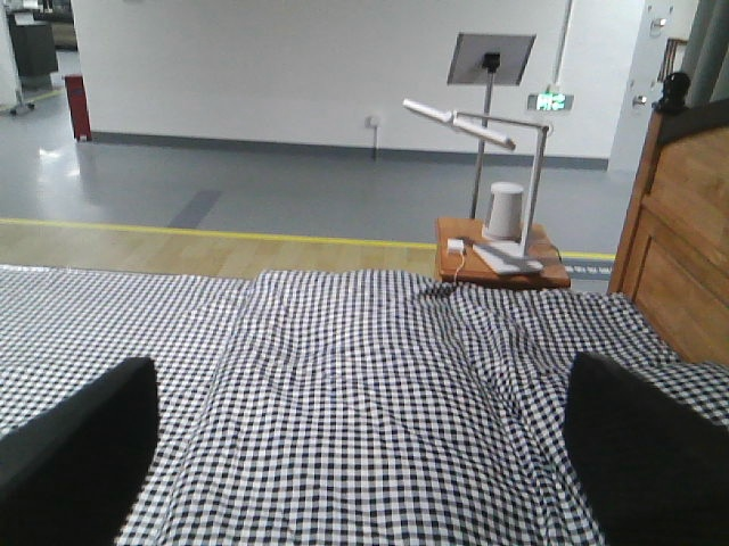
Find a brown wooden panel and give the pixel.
(682, 226)
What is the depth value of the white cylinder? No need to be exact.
~6 ft.
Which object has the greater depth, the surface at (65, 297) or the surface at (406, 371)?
The surface at (65, 297).
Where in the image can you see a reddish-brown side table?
(551, 274)
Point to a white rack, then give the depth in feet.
Not visible.
